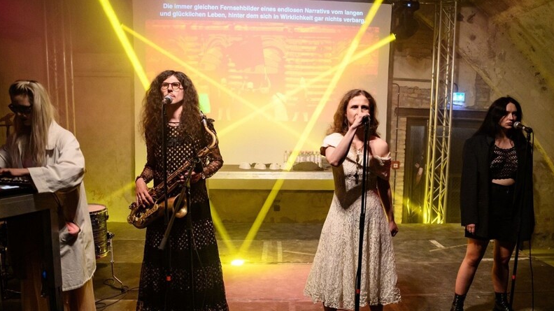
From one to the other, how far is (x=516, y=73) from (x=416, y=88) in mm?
1548

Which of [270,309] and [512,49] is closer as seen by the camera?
[270,309]

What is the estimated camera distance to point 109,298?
314cm

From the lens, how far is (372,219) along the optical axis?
6.84 ft

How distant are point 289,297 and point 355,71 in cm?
377

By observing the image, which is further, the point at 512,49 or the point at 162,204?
the point at 512,49

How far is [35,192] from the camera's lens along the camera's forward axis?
1623 mm

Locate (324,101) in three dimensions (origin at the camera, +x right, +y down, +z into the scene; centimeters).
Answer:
(78, -88, 553)

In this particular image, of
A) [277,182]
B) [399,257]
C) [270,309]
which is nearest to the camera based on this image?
[270,309]

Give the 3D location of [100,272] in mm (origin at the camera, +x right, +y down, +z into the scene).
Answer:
(-1927, 1282, 3686)

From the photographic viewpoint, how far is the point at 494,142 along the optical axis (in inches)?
100

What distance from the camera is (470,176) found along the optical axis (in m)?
2.53

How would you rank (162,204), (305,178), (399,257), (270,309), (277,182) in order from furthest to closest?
(277,182)
(305,178)
(399,257)
(270,309)
(162,204)

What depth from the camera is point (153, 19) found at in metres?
5.26

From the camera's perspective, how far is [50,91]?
510 centimetres

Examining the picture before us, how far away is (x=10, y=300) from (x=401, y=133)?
5.76 m

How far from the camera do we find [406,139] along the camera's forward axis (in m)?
6.07

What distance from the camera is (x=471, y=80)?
5.93m

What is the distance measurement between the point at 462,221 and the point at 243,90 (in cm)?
375

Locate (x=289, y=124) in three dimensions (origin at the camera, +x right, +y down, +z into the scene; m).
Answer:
(0.21, -0.50, 5.52)

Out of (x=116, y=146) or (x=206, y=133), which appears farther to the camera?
(x=116, y=146)

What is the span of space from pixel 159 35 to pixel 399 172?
15.3 ft

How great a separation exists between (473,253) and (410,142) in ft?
12.3
